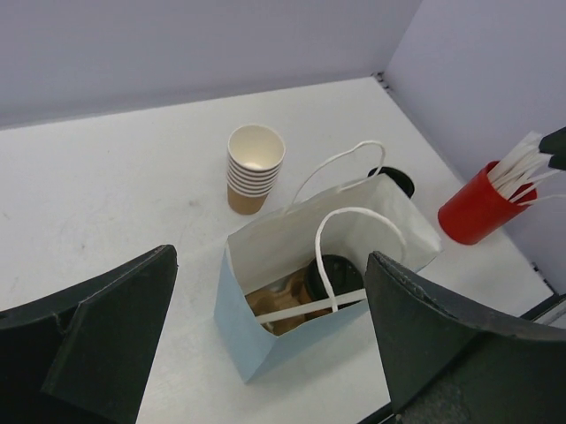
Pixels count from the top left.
In this photo, of point (110, 306) and point (75, 169), the more distant one is point (75, 169).
Measured from the camera, point (520, 77) is 0.713 metres away.
A string stretched from point (546, 131) to point (110, 306) would measure 0.864 metres.
The camera sees point (18, 403) at a depth of 0.066 metres.
Along the camera's viewing axis, point (462, 194) is 0.694 metres out.
The distance between the lens and point (554, 271) is 0.760 metres.
The estimated depth of point (546, 131) from the camera is 0.697 metres.
